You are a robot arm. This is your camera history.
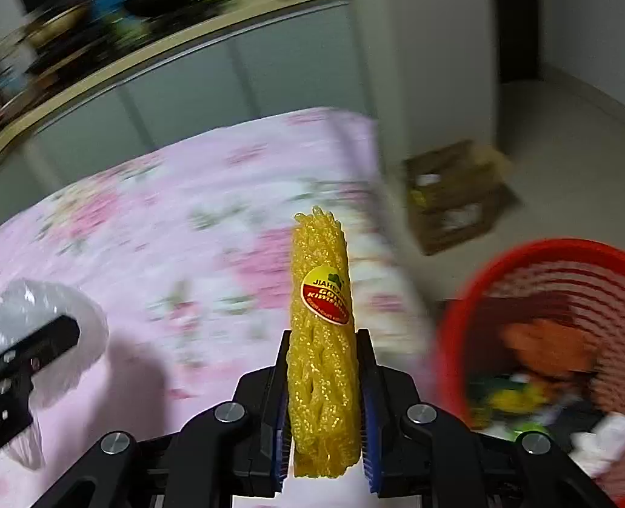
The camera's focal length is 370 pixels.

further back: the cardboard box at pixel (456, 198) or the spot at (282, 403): cardboard box at pixel (456, 198)
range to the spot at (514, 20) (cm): 158.8
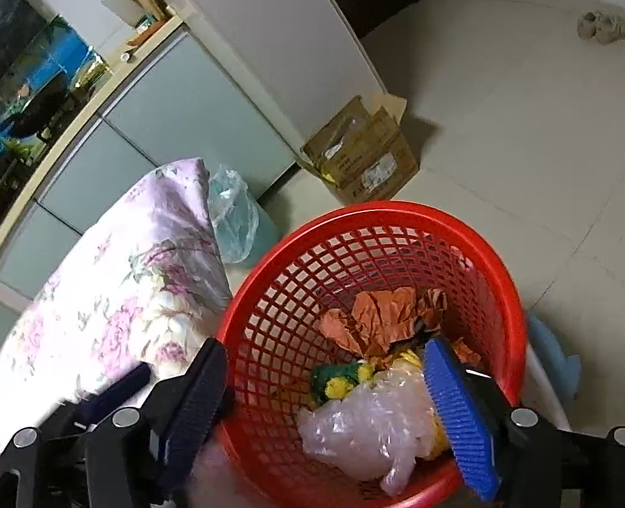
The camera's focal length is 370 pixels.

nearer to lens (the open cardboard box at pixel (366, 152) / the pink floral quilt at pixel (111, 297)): pink floral quilt
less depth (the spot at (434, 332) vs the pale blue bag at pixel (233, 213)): spot at (434, 332)
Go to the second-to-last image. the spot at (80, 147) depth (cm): 103.2
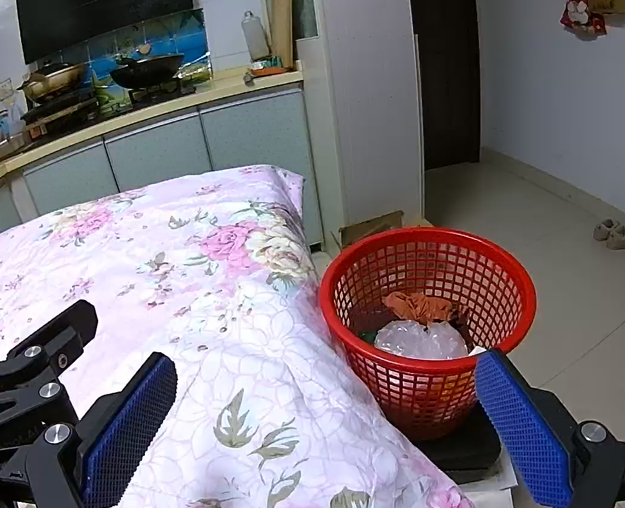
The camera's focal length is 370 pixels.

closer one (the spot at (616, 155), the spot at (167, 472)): spot at (167, 472)
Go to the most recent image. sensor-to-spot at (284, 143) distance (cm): 135.2
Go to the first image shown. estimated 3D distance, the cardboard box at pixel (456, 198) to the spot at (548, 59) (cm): 166.2
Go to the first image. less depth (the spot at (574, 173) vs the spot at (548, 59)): spot at (574, 173)
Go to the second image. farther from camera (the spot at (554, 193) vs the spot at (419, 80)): spot at (419, 80)
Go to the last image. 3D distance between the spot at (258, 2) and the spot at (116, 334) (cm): 176.4
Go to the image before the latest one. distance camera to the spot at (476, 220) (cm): 94.5
